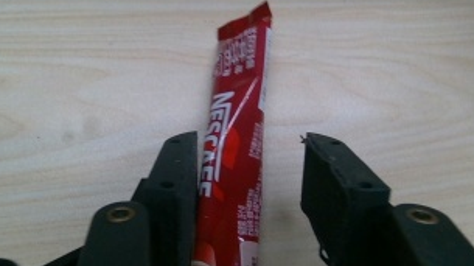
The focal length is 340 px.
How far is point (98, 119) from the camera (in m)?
0.126
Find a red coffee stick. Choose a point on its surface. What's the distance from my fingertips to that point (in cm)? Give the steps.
Where the fingertips would meet: at (252, 167), depth ≈ 11.4 cm
Red coffee stick: at (224, 263), depth ≈ 8.6 cm
Ahead = object depth - fingertip depth = 8.6 - 11.4 = -2.8 cm
Right of the fingertips ≈ -0.9 cm
Down from the fingertips ≈ 2.3 cm
Total distance = √(ahead² + right² + down²) = √((-2.8)² + (-0.9)² + 2.3²) = 3.7 cm
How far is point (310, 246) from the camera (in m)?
0.111
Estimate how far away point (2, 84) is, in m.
0.130
